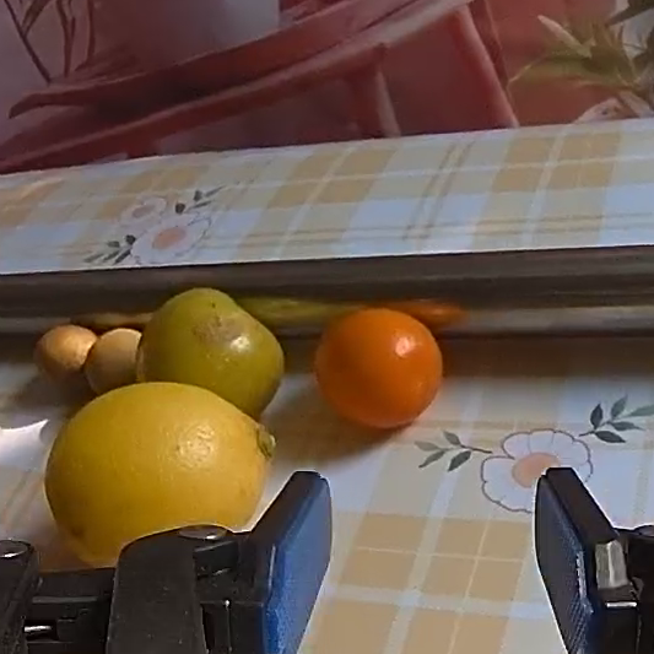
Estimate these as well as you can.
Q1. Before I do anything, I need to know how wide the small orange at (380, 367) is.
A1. approx. 3.8 centimetres

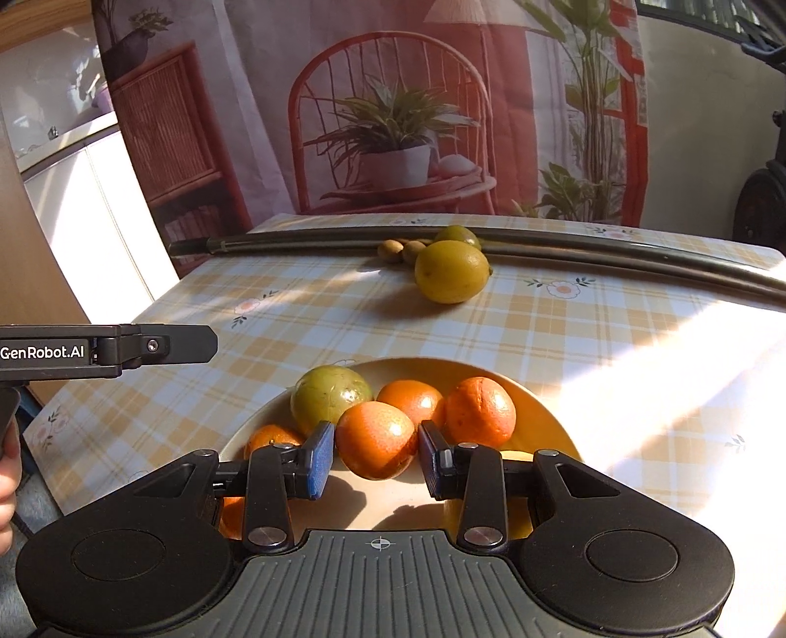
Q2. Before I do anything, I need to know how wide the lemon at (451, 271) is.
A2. approx. 6.2 centimetres

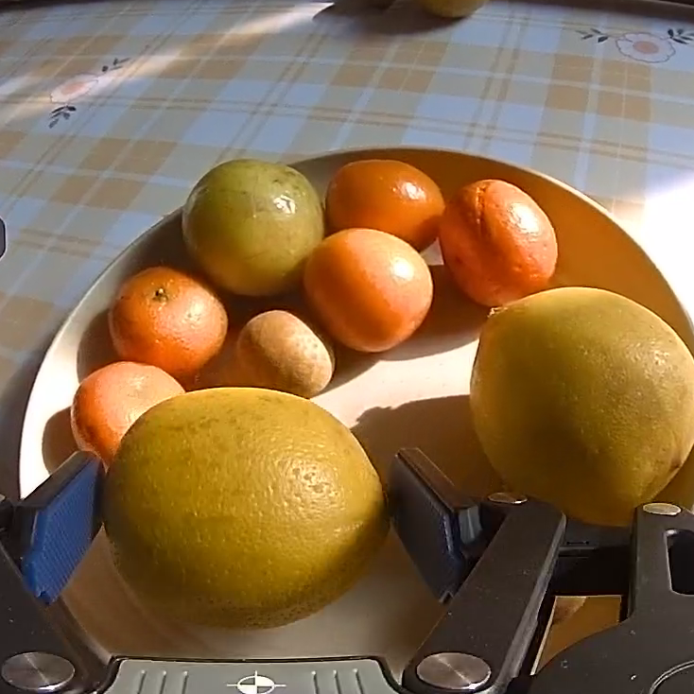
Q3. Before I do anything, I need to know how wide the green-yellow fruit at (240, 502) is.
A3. approx. 5.0 centimetres

